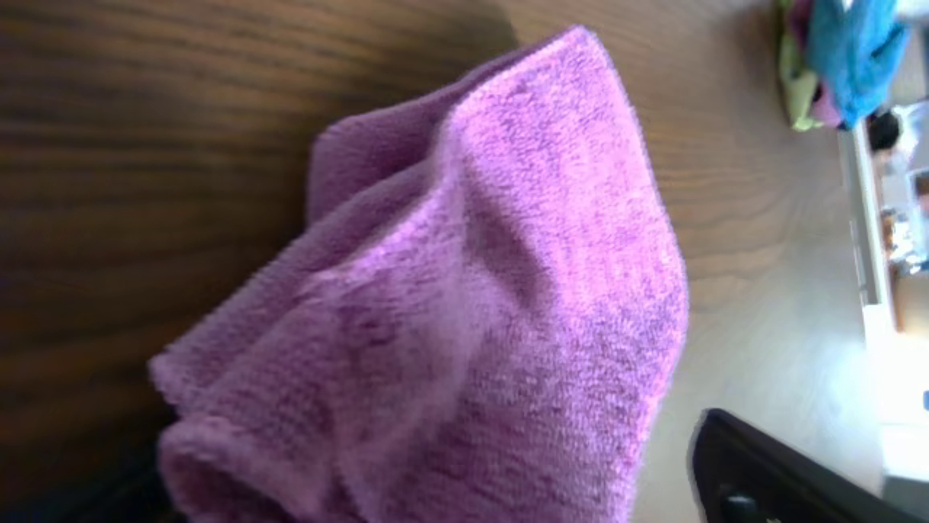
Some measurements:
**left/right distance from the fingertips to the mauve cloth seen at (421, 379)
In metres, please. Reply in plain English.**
Seen from the wrist camera, the mauve cloth seen at (421, 379) is offset from the fingertips by 0.008 metres left.

